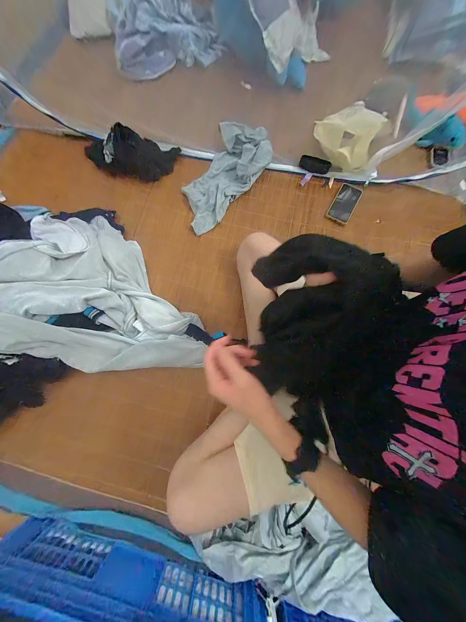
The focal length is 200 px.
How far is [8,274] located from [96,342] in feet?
0.819

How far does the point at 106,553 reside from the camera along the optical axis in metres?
0.419

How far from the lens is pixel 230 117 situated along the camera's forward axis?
40.41 inches

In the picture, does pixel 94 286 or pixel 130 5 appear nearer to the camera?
pixel 94 286

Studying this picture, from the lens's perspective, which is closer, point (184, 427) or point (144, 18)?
point (184, 427)

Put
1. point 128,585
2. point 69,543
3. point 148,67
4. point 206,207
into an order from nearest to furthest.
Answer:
point 128,585, point 69,543, point 206,207, point 148,67

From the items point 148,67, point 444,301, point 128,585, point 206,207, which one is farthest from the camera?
point 148,67

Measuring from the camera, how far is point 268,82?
79.9 centimetres

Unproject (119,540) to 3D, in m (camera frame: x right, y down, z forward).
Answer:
(-0.257, 0.517, 0.444)

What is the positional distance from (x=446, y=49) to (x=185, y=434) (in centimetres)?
157.1

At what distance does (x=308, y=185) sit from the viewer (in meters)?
0.711

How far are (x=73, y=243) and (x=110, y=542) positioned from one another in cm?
74.1

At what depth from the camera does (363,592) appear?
399 millimetres

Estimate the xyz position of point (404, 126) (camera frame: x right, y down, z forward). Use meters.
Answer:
(0.616, -0.664, 0.708)

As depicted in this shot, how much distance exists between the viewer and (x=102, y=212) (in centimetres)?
67.8

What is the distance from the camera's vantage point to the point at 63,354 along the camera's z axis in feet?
1.668

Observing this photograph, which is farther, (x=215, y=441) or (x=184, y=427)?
(x=184, y=427)

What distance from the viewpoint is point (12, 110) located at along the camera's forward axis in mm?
798

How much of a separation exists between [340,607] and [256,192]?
1.058 meters

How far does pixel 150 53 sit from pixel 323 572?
68.00 inches

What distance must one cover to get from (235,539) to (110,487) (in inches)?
12.37

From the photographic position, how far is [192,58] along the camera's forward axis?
796 millimetres

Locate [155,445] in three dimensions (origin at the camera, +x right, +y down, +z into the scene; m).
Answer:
(-0.206, 0.356, 0.521)
